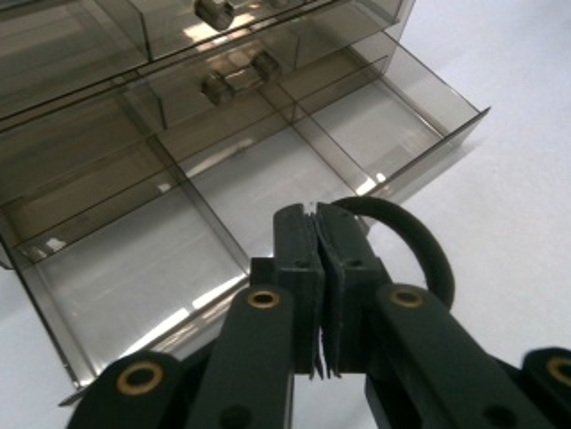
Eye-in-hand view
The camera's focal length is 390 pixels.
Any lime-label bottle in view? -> no
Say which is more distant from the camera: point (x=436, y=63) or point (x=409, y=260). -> Point (x=436, y=63) lies farther out.
